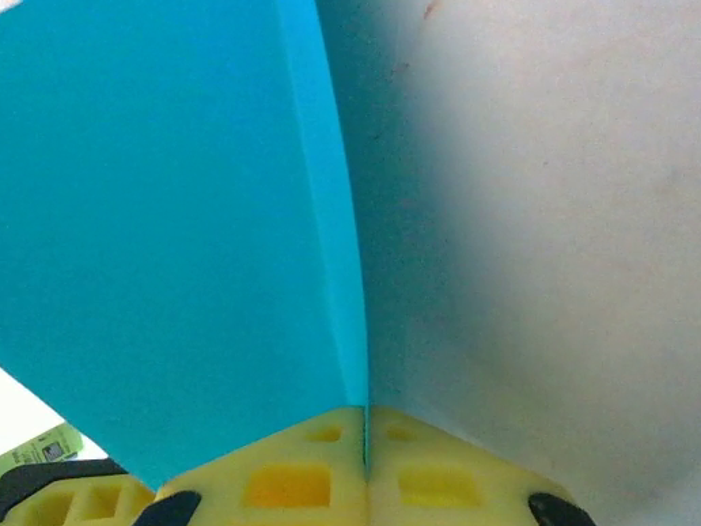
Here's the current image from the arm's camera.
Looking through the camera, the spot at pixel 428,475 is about 72 millimeters away.
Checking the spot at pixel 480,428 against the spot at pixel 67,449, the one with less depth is the spot at pixel 480,428.
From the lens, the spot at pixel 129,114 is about 85 millimeters away.
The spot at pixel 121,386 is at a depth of 98 millimeters.
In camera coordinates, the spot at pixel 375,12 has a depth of 75 millimeters.
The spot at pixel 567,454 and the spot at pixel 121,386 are 77 millimeters apart.
